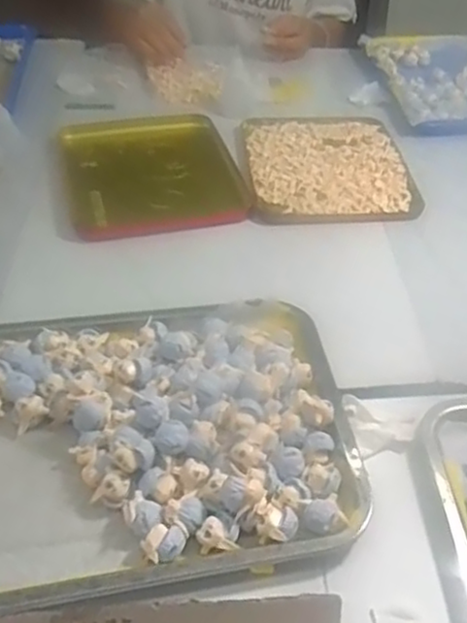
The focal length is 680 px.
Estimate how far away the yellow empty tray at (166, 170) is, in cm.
85.2
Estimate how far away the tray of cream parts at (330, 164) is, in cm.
89.5
